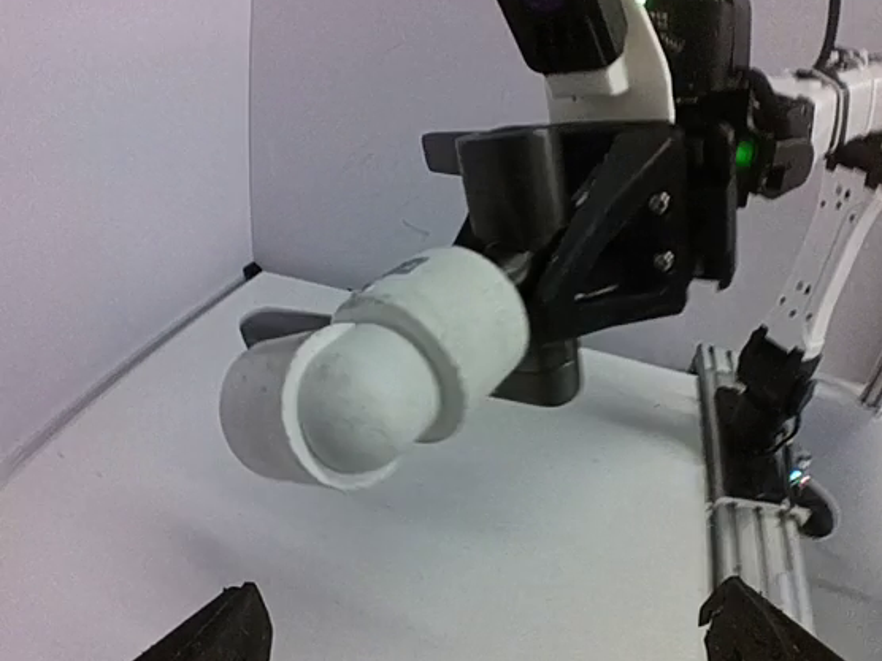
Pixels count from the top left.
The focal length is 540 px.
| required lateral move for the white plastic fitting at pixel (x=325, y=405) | left |
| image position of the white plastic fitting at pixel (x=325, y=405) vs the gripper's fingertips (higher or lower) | higher |
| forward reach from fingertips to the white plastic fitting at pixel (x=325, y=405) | 2.0 cm |
